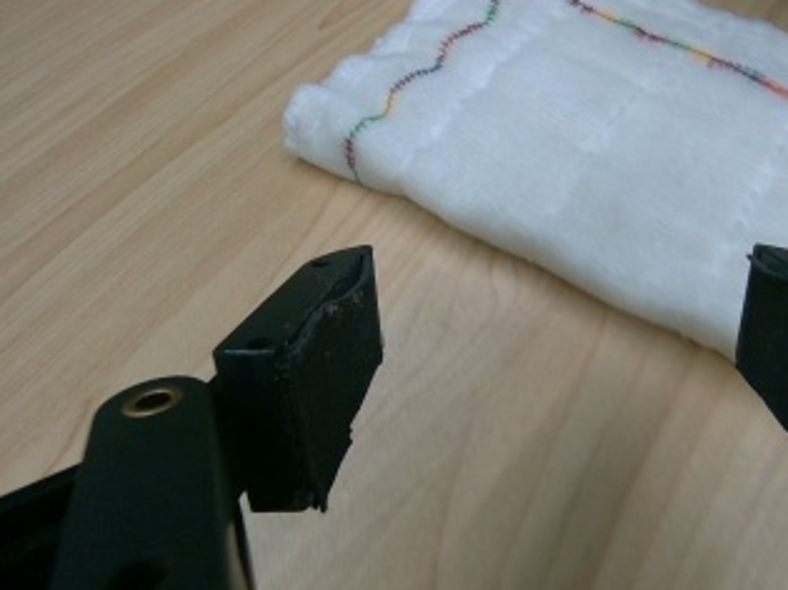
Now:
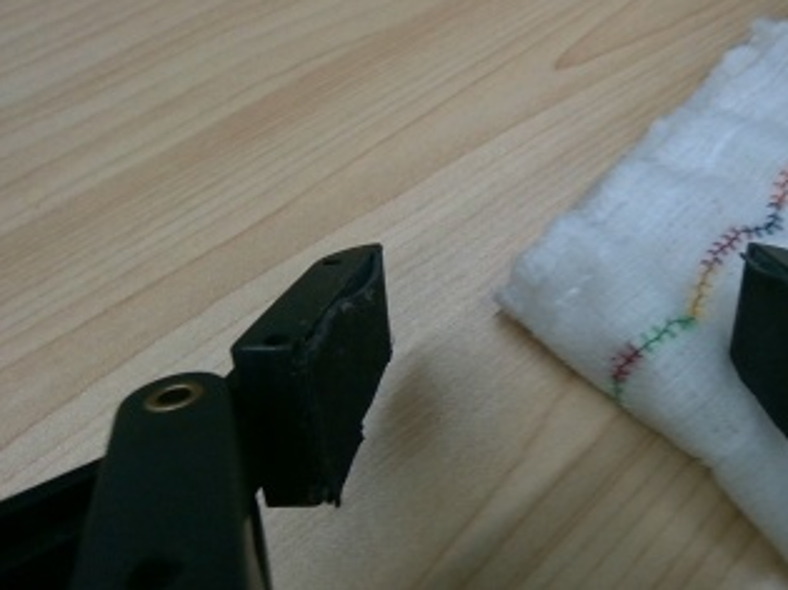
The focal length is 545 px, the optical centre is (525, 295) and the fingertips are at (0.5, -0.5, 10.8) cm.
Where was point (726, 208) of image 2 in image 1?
[408, 66]
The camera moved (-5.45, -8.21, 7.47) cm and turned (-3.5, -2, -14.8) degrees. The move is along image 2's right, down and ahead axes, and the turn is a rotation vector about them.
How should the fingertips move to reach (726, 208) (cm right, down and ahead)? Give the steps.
Match in image 1: (408, 66)
Lens distortion: small
Corrected for the turn = (408, 66) rotated by (3.5, 2, 14.8) degrees = (492, 7)
Shift in x = 492 - 726 = -234 px
Pixels from centre = 492 - 525 = -33 px
Depth = (focal length * move right - pixels from centre * move ahead) / shift = (545 * (-5.45) - (-33) * 7.47) / (-234) = (-2970.25 - (-246.51)) / (-234) = -2723.74 / (-234) = 11.6 cm
Right of the camera = (x - centre x) * depth / focal length = (726 - 525) * 11.6 / 545 = 4.3 cm
Down from the camera = (y - centre y) * depth / focal length = (208 - 295) * 11.6 / 545 = -1.9 cm
From the fingertips = (right, down, depth) - fingertips = (4.3, -1.9, 11.6) - (0.5, -0.5, 10.8) = (3.8, -1.4, 0.8) cm
Between the fingers? maybe
